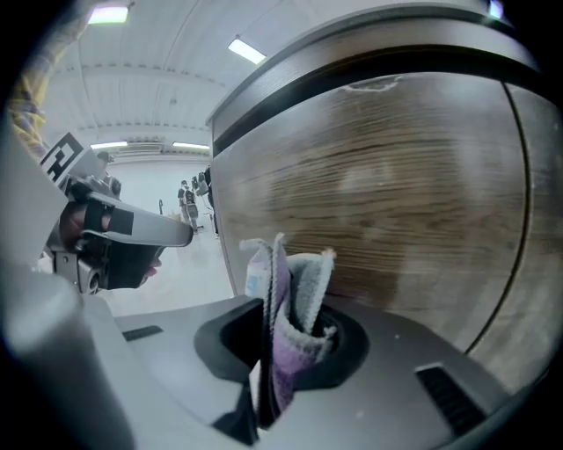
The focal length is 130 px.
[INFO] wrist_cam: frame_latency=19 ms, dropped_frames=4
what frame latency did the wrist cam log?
The log shows a frame latency of 19 ms.
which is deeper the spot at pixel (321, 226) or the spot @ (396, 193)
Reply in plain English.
The spot at pixel (321, 226), by depth.
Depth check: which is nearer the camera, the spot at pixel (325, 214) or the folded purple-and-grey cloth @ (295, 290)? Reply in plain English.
The folded purple-and-grey cloth @ (295, 290) is nearer.
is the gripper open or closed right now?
It's closed on a bunched-up piece of fabric.
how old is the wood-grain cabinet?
Can't tell its age from a photo.
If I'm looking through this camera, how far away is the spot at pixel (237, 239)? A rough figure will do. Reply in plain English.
The spot at pixel (237, 239) sits about 8 inches away.
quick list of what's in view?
gripper fingers, folded cloth, wood-grain panels, another handheld device, plaid sleeve, ceiling lights, people in the background
